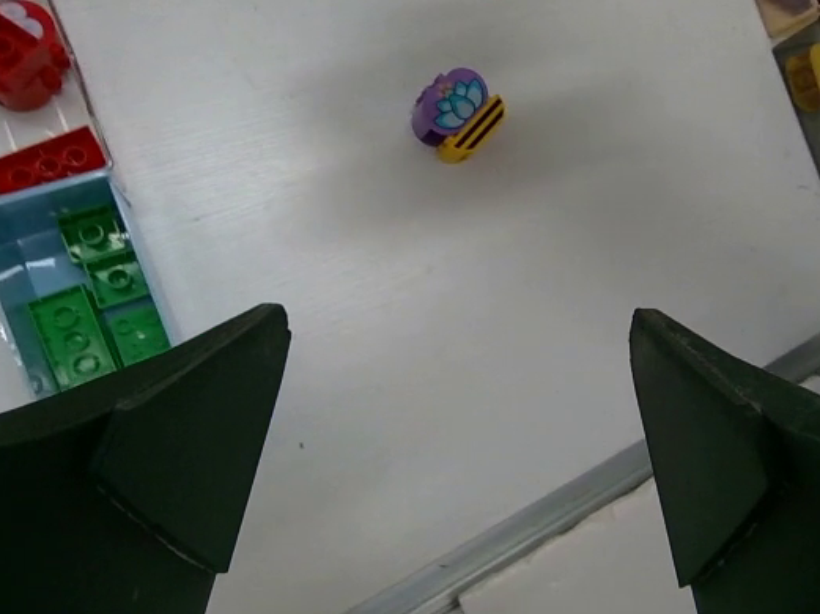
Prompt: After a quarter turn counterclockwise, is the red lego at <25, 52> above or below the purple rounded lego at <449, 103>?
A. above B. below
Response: B. below

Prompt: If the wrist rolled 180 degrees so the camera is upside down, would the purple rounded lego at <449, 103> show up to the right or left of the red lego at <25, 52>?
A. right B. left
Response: B. left

